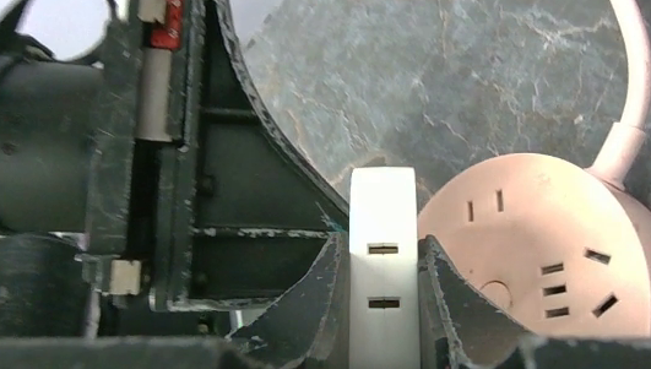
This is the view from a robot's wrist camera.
For this image, determine the depth of the spot at pixel (137, 44). Roughly is fine. Spell it out.
One hundred sixty-one millimetres
Please identify which of the spot at pixel (488, 45) and the spot at pixel (573, 332) is nearest the camera.
The spot at pixel (573, 332)
How far is the spot at pixel (520, 81) to the spot at pixel (7, 80)? Roughly is fine. Spell it out.
One hundred eighty-two millimetres
Camera-wise, the spot at pixel (220, 277) or the spot at pixel (520, 81), which is closer?
The spot at pixel (220, 277)
Say the depth of the spot at pixel (337, 95). Roughly is fine. Spell it out.
Three hundred twenty-nine millimetres
What is the depth value of the spot at pixel (7, 80)? Roughly is fine. Spell it out.
One hundred seventy-two millimetres
Roughly how far is the spot at pixel (488, 45) from the spot at pixel (573, 332) in the actual scene? Roughly is fine. Spell it out.
One hundred forty-two millimetres
